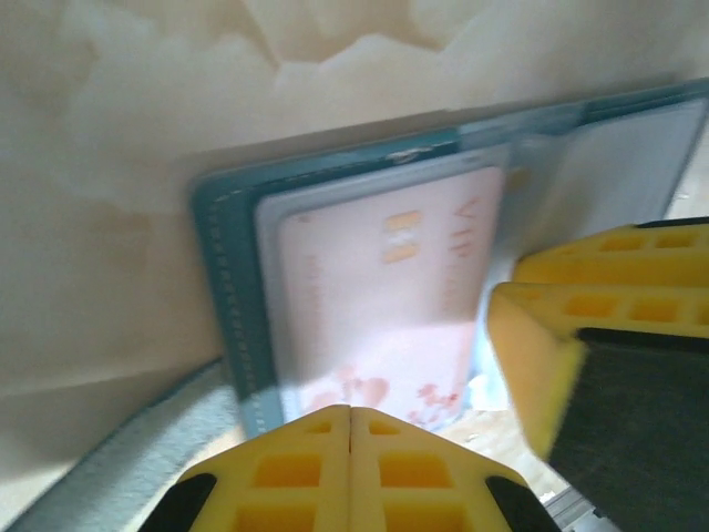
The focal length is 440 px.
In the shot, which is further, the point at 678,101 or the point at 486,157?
the point at 678,101

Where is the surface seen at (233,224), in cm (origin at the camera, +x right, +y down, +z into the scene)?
(-2.1, -0.8, 8.0)

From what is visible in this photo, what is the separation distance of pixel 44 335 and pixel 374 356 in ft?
0.234

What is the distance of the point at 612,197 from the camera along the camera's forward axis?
14.0 centimetres

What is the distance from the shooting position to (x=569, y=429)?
0.092 metres

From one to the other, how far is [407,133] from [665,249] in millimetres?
71

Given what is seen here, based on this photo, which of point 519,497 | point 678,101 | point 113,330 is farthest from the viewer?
point 678,101

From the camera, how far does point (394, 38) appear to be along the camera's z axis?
8.0 centimetres

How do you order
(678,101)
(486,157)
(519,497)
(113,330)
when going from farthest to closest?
(678,101) > (486,157) > (113,330) > (519,497)

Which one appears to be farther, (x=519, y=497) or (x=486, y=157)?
(x=486, y=157)

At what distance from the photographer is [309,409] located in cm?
10.9

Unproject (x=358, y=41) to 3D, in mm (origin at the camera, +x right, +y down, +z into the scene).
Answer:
(2, -41, 77)

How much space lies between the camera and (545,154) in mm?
113

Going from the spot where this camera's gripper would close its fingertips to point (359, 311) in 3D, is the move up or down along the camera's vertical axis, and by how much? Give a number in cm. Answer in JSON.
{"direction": "up", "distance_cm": 2.4}

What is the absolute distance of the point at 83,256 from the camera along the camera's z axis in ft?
0.235

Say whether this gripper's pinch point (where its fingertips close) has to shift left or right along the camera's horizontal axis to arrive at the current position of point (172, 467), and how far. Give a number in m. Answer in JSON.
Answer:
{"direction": "left", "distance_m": 0.040}

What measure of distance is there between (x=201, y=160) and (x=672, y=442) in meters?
0.097

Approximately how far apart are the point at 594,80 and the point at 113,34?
112 mm

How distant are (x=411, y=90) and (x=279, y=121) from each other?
2.9cm

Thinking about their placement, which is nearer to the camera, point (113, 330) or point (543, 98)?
point (113, 330)

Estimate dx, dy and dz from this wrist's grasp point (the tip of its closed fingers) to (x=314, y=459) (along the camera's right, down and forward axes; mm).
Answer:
(-6, -3, -22)

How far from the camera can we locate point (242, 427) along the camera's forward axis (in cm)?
10.3

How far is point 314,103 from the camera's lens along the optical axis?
7.9 centimetres

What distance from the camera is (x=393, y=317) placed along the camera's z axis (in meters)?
0.109

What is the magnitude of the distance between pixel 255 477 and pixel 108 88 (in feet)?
0.205

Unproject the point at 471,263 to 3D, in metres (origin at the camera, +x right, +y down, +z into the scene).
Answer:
(0.033, -0.002, 0.115)

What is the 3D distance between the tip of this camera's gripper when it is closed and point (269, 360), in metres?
0.023
